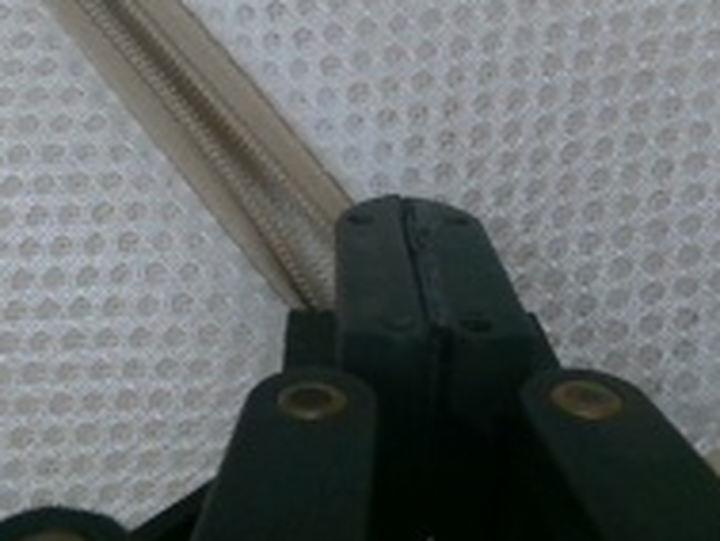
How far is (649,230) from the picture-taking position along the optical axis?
0.350 ft

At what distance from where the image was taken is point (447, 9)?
0.11 metres

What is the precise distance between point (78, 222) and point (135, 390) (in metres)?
0.03

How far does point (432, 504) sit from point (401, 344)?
1.6 centimetres

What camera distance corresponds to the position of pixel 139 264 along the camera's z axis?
0.11 meters

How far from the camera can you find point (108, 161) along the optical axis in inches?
4.60

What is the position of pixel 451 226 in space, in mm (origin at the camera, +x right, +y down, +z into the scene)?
(10, -5, 91)

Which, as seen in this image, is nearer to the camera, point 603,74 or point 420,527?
point 420,527

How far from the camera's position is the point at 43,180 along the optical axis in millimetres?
116

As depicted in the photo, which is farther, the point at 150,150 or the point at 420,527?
the point at 150,150

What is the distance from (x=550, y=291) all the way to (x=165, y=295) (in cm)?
4.5

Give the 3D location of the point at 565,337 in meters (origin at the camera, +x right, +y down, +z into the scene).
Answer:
(0.023, 0.008, 0.096)

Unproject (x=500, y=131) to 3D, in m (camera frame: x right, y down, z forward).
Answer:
(0.019, -0.019, 0.111)

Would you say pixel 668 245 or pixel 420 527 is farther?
pixel 668 245

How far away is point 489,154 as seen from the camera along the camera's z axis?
0.10 m

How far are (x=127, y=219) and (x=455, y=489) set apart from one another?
0.06 metres

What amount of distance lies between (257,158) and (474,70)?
0.04 metres

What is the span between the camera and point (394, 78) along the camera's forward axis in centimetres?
11.5

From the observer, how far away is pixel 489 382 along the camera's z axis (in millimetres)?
75

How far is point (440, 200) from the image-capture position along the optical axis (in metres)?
0.10

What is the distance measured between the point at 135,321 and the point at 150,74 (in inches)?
1.44
